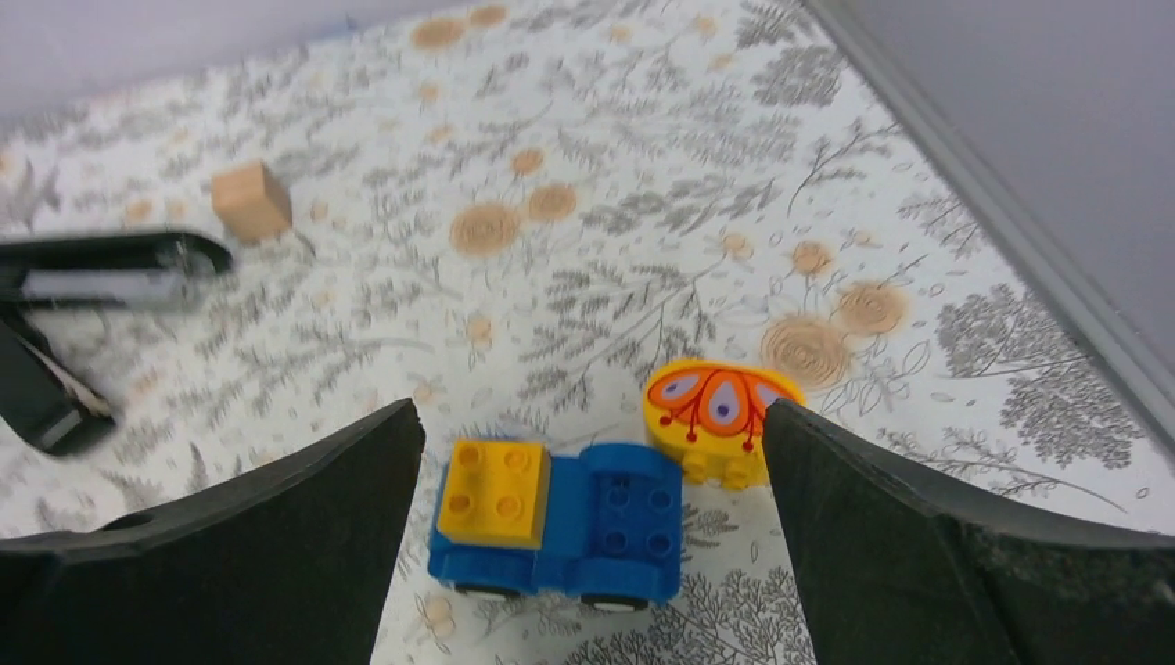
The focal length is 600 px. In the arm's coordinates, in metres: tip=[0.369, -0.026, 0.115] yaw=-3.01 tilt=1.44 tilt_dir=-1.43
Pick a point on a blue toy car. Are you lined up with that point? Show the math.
Blue toy car: pixel (606, 557)
Going straight down, the gripper lands at: (621, 514)
Error right in the picture ≈ -0.006 m
Error up in the picture ≈ -0.015 m
Picture right, in the arm's axes = (cos(yaw), sin(yaw)) = (cos(-3.01), sin(-3.01)) = (-0.991, -0.131)
Picture up, in the arm's axes = (-sin(yaw), cos(yaw)) = (0.131, -0.991)
Move = error right * picture right + error up * picture up = -0.006 * (-0.991, -0.131) + (-0.015) * (0.131, -0.991) = (0.004, 0.016) m
Goal = tip + move = (0.369, -0.026) + (0.004, 0.016) = (0.373, -0.010) m
Distance to move = sqrt(0.004^2 + 0.016^2) = 0.016 m
Lined up (within 0.02 m)? 0.016 < 0.02, so yes
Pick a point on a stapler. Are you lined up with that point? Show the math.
Stapler: pixel (119, 269)
Going straight down, the gripper lands at: (621, 514)
Error right in the picture ≈ -0.267 m
Error up in the picture ≈ 0.139 m
Picture right, in the arm's axes = (cos(yaw), sin(yaw)) = (cos(-3.01), sin(-3.01)) = (-0.991, -0.131)
Picture up, in the arm's axes = (-sin(yaw), cos(yaw)) = (0.131, -0.991)
Move = error right * picture right + error up * picture up = -0.267 * (-0.991, -0.131) + 0.139 * (0.131, -0.991) = (0.283, -0.103) m
Goal = tip + move = (0.369, -0.026) + (0.283, -0.103) = (0.652, -0.129) m
Distance to move = sqrt(0.283^2 + (-0.103)^2) = 0.301 m
Lined up (within 0.02 m)? 0.301 >= 0.02, so no
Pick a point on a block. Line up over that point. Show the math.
Block: pixel (251, 197)
Going straight down, the gripper lands at: (621, 514)
Error right in the picture ≈ -0.199 m
Error up in the picture ≈ 0.178 m
Picture right, in the arm's axes = (cos(yaw), sin(yaw)) = (cos(-3.01), sin(-3.01)) = (-0.991, -0.131)
Picture up, in the arm's axes = (-sin(yaw), cos(yaw)) = (0.131, -0.991)
Move = error right * picture right + error up * picture up = -0.199 * (-0.991, -0.131) + 0.178 * (0.131, -0.991) = (0.221, -0.150) m
Goal = tip + move = (0.369, -0.026) + (0.221, -0.150) = (0.590, -0.176) m
Distance to move = sqrt(0.221^2 + (-0.150)^2) = 0.267 m
Lined up already (within 0.02 m)? 0.267 >= 0.02, so no
